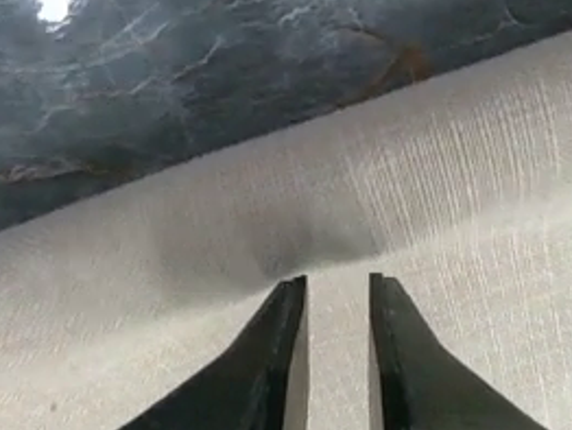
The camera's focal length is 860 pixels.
Operator: Estimate the real-world distance between the point at (36,36) and the point at (505,88). A rough figure will do.
Robot: Around 3 inches
Operator: does the point at (36,36) sit closer to the lens than the point at (239,256) does
Robot: Yep
Operator: Is the point at (407,396) at a shallower depth than the point at (389,94)?
Robot: Yep
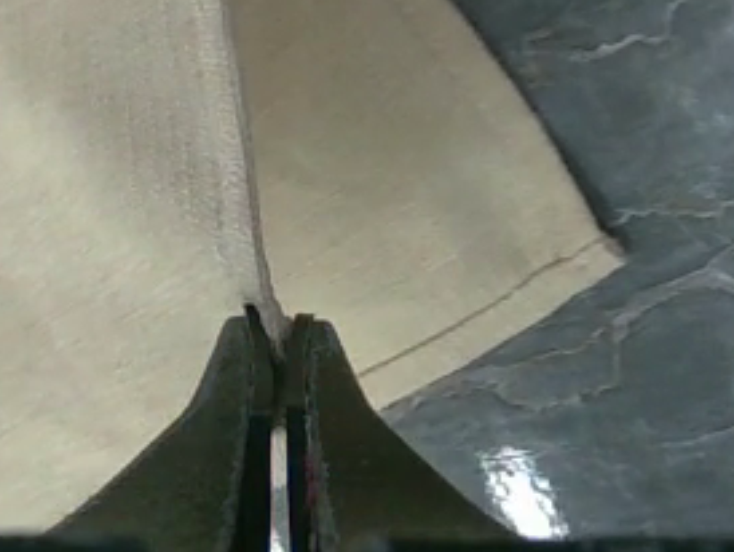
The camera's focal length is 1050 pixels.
Operator: Estimate the real-world distance between the point at (697,347) and the point at (328,258). A rough figure will do.
Robot: Around 3 inches
Operator: does the point at (344,459) sit closer to the lens than the point at (697,347) does
Robot: Yep
Operator: Is the point at (279,384) at a shallower depth than the point at (87,395)?
Robot: Yep
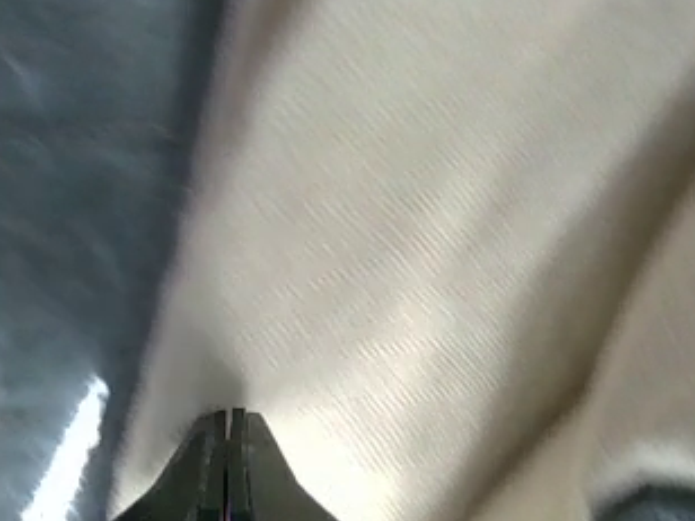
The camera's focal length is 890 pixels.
Operator: Estimate the real-world distance between the point at (16,170) and the point at (229,346). A rough figure will do.
Robot: Around 2 inches
Operator: does the point at (104,341) sit closer to the lens than the point at (335,488) does
Robot: Yep
Operator: Is the point at (16,170) at a shallower depth than the point at (610,152)?
Robot: Yep
